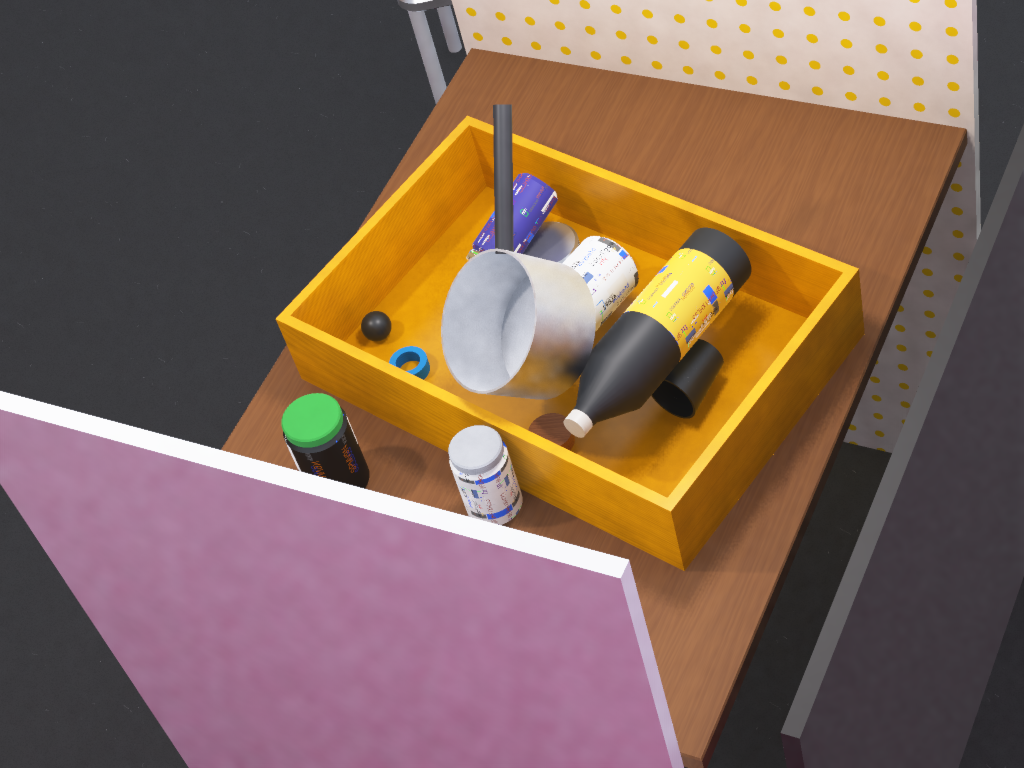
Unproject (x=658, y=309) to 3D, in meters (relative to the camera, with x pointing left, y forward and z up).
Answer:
(-0.172, 2.341, 0.087)

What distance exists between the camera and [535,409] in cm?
247.4

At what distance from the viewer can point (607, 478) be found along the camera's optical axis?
224.0 centimetres

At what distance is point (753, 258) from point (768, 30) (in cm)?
36.9

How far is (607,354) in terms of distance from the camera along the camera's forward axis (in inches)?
90.87

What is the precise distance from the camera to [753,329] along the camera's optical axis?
8.159 ft

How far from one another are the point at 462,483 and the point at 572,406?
21.8 centimetres

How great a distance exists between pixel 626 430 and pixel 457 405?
0.721 ft

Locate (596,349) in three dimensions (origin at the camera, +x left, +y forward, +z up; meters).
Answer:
(-0.099, 2.326, 0.040)

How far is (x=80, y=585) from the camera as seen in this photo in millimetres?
2300

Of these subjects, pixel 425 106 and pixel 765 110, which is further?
pixel 425 106

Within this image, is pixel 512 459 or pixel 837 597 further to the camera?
pixel 512 459

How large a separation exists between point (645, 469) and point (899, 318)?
77.5 cm

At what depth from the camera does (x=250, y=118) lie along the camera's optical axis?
4111 millimetres

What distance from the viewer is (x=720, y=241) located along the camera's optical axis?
2398mm

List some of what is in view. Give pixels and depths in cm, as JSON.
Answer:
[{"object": "jar", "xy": [324, 440], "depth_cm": 234.7}, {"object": "ball", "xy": [376, 326], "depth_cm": 256.7}]

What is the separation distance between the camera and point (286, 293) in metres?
3.776
